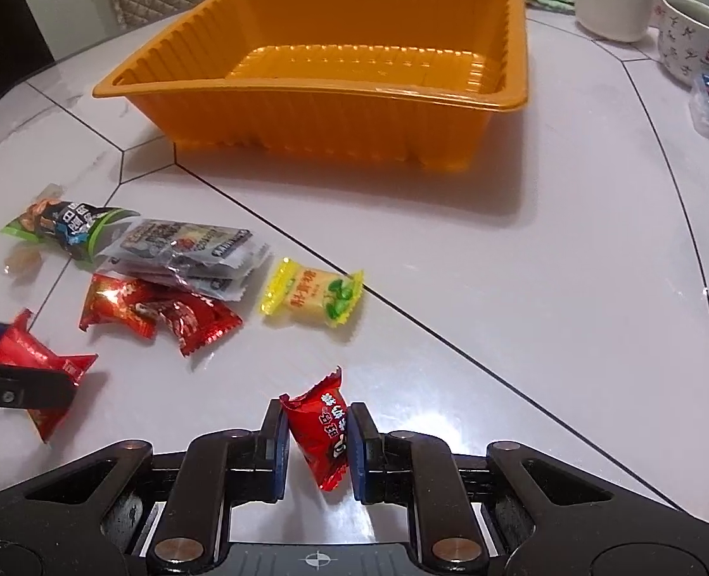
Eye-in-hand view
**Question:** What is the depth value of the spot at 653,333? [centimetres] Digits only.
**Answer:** 19.9

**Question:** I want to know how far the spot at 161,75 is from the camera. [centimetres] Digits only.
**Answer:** 31.6

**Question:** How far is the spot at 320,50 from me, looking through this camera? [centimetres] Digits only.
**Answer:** 39.4

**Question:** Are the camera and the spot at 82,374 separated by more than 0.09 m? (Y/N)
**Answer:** Y

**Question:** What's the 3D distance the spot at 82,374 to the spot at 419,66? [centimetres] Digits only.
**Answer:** 33.1

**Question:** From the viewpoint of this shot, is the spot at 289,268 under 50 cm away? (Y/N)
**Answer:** Y

